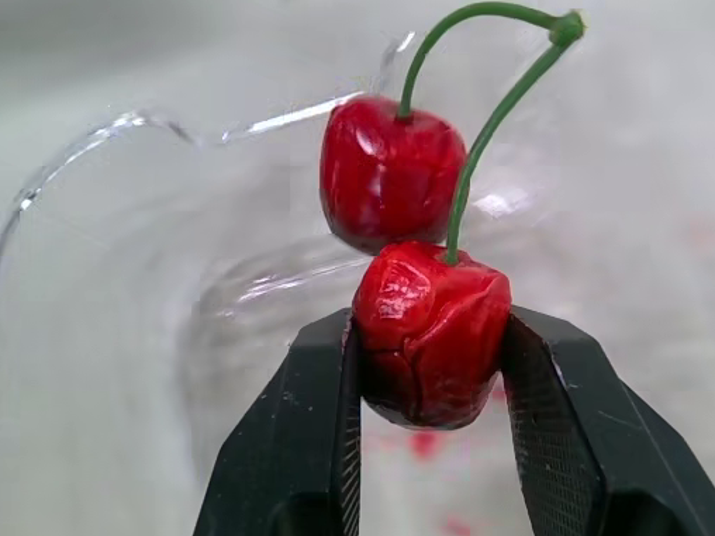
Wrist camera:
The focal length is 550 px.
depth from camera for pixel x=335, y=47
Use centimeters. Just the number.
21.0

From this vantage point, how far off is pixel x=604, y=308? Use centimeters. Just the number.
16.6

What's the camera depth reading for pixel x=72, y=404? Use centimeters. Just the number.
19.0

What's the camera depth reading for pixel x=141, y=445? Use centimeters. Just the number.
18.2

